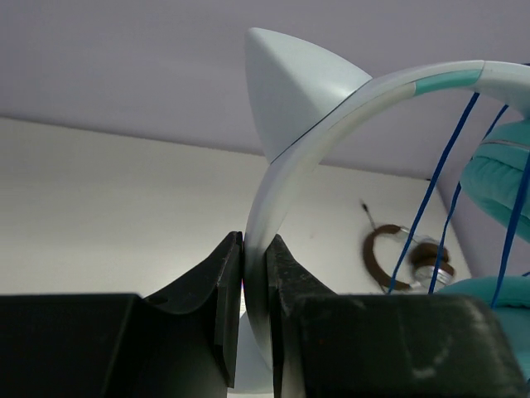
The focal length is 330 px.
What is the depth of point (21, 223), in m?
0.494
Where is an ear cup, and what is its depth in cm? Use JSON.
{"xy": [490, 178], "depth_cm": 13.4}
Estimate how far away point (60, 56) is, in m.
0.477
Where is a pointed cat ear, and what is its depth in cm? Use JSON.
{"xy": [299, 80], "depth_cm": 11.7}
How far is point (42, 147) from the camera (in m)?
0.562
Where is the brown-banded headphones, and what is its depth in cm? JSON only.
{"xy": [422, 257], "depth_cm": 72.9}
